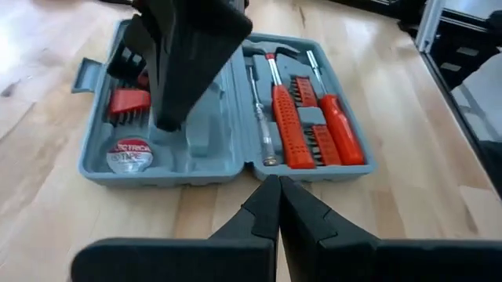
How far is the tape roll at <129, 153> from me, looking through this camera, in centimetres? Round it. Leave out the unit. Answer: 20
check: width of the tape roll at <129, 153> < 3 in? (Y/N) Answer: Y
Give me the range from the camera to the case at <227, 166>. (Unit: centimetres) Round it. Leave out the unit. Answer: 22
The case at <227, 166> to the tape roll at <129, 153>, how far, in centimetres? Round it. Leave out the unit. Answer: 8
